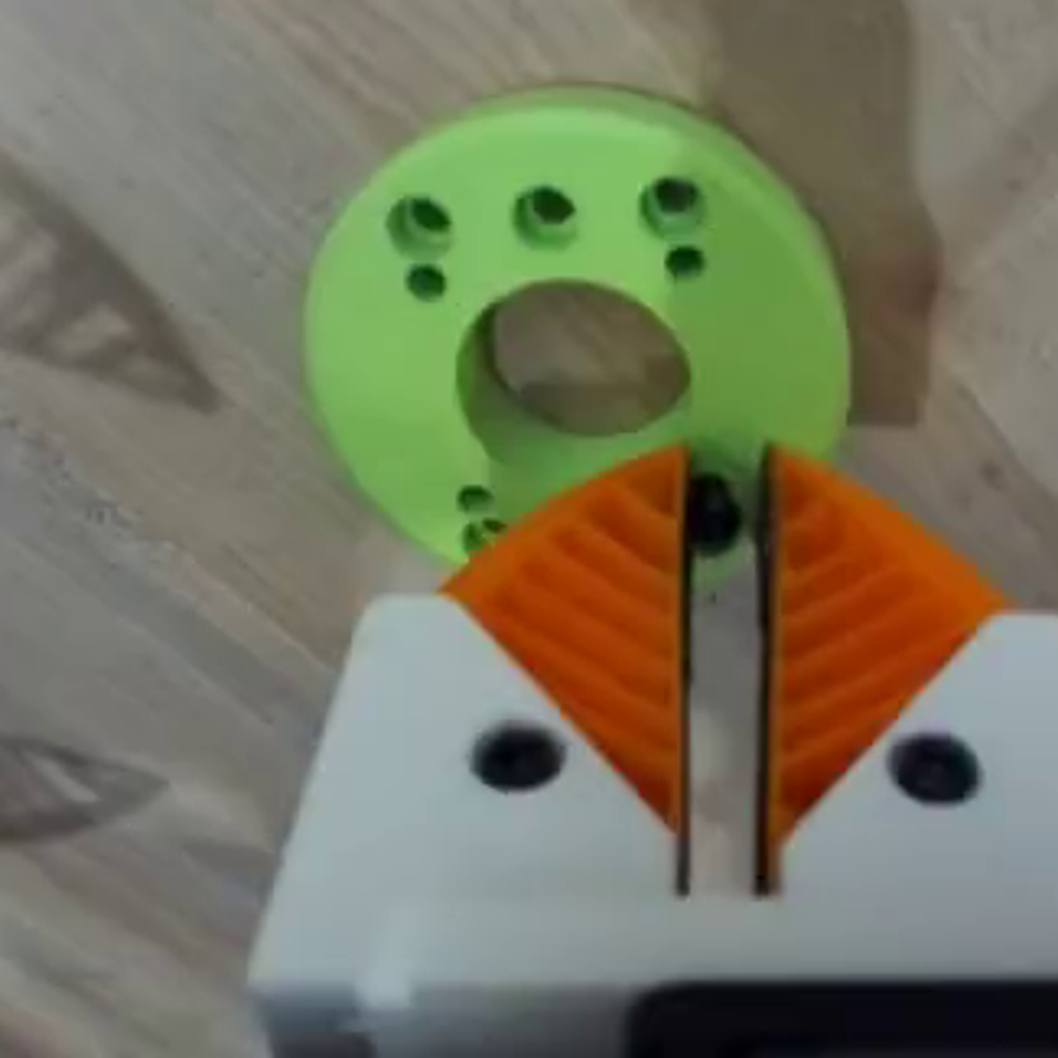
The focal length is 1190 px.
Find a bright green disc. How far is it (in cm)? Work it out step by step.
Location: (577, 183)
Opposite edges: (308, 359), (831, 265)
Span in pixels = √((831 − 308)² + (359 − 265)²) = 531 px
True span ≈ 8.5 cm
Distance = focal length × true span / span in pixels = 1190 × 8.5 / 531 = 19.0 cm
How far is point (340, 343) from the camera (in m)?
0.190
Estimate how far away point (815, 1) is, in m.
0.180
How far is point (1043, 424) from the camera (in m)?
0.213
